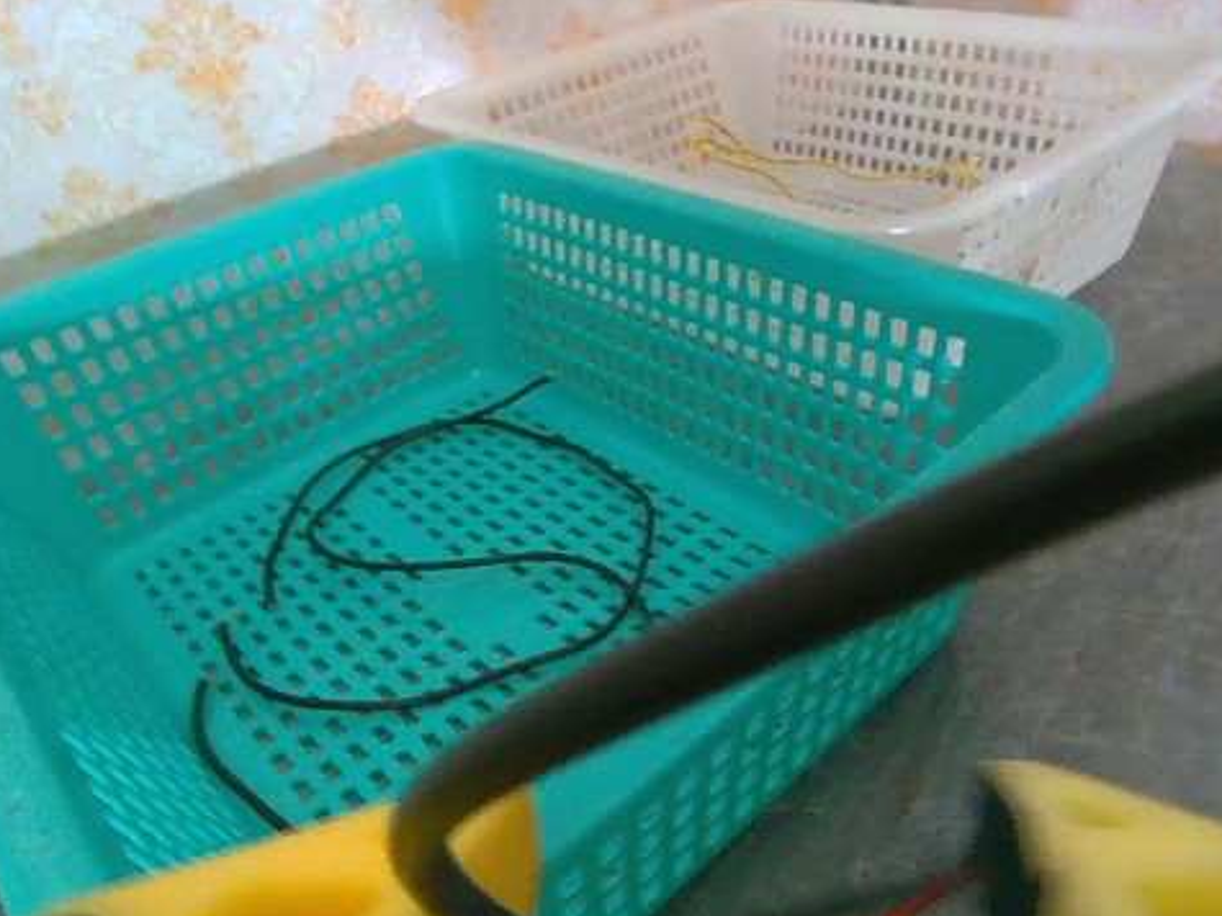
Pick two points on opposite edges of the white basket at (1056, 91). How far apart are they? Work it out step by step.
Physical span ≈ 35.4 cm
Opposite edges: (503, 79), (1158, 170)
Span in the image = √((1158 - 503)² + (170 - 79)²) = 661 px
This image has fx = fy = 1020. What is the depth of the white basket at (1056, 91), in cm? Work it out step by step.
Distance from the camera = focal length · physical span / span in the image = 1020 · 35.4 / 661 = 54.6 cm
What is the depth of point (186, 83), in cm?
46.6
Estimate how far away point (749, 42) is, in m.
0.655
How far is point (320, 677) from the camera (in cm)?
33.4
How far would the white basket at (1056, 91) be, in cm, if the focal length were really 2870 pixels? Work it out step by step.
Distance from the camera = focal length · physical span / span in the image = 2870 · 35.4 / 661 = 153.7 cm
